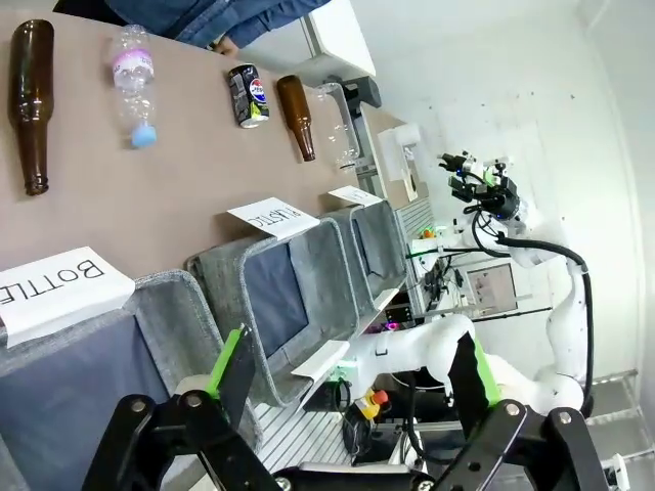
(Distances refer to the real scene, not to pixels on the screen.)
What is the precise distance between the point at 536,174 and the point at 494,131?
0.455 meters

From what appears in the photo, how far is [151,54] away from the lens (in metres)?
0.509

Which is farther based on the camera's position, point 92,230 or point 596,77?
point 596,77

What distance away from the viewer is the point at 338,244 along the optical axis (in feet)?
2.191

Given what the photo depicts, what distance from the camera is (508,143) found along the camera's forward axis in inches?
97.09

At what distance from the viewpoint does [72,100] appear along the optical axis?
36.4 centimetres

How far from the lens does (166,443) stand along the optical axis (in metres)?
0.090

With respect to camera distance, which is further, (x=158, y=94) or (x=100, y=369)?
(x=158, y=94)

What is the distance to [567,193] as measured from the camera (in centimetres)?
234.2

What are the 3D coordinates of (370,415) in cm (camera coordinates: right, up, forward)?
(15.2, -47.6, 101.3)

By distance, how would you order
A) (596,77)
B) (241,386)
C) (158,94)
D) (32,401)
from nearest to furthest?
1. (241,386)
2. (32,401)
3. (158,94)
4. (596,77)

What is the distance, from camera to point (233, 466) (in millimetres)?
74

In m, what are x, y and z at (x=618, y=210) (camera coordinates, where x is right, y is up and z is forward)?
(2.293, 0.332, 2.174)

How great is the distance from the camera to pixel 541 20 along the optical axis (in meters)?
2.087

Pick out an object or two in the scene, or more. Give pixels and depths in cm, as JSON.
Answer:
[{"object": "dark Pepsi can", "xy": [248, 96], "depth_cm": 63.3}, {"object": "grey basket", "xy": [384, 240], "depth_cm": 95.7}]

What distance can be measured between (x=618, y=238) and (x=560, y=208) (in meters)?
0.572

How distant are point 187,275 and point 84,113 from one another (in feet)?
0.849

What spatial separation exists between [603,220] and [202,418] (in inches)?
121.85
